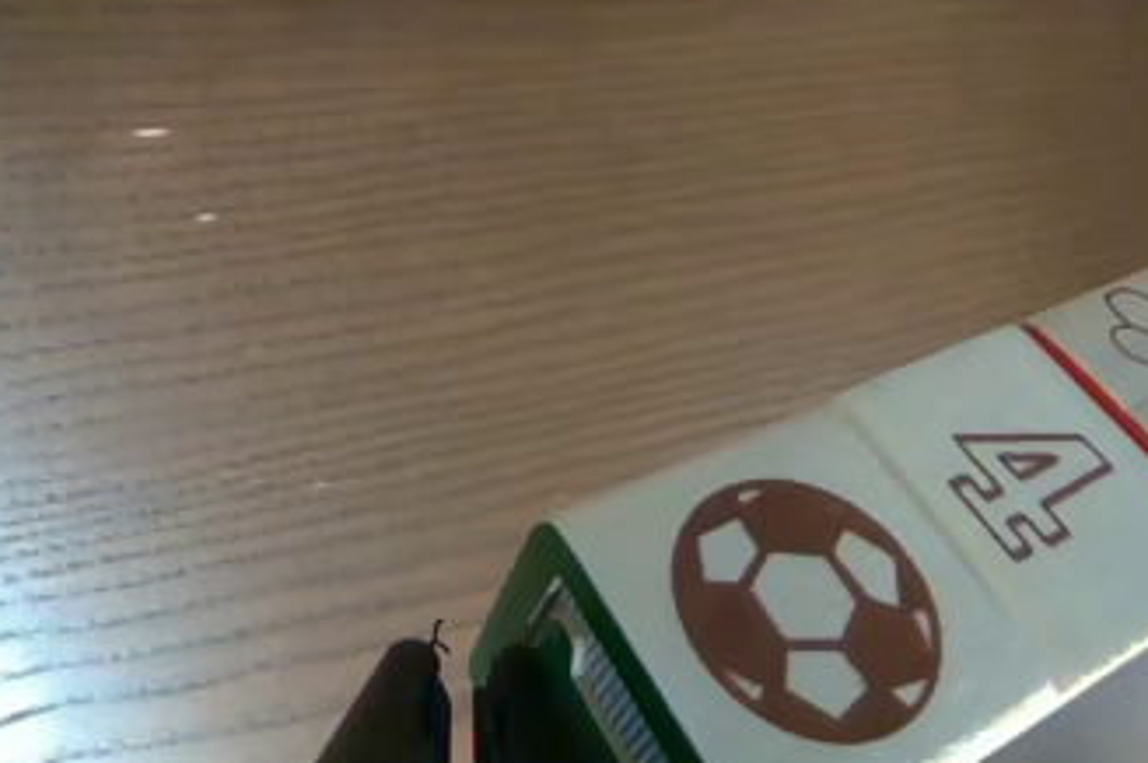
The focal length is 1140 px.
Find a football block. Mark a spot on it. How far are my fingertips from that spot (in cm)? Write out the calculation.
Where the fingertips would meet: at (457, 701), depth: about 9.5 cm
Football block: at (859, 589), depth: about 8.9 cm
Forward = object depth - fingertip depth = 8.9 - 9.5 = -0.6 cm
Right of the fingertips: about 3.2 cm
Down from the fingertips: about -1.1 cm
Total distance = sqrt(forward^2 + right^2 + down^2) = sqrt((-0.6)^2 + 3.2^2 + (-1.1)^2) = 3.4 cm
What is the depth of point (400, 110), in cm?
21.7
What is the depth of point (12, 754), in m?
0.205
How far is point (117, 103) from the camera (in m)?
0.191
